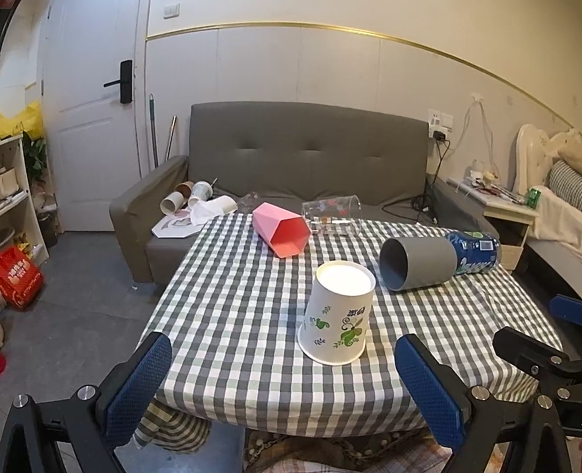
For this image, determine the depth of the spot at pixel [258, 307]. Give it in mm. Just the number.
307

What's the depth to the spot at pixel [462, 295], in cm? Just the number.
34.4

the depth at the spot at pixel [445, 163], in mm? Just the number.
1322

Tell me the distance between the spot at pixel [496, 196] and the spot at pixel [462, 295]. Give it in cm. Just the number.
113.4

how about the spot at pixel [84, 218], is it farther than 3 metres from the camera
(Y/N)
N.

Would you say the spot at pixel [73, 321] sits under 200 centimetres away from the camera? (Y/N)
Y.

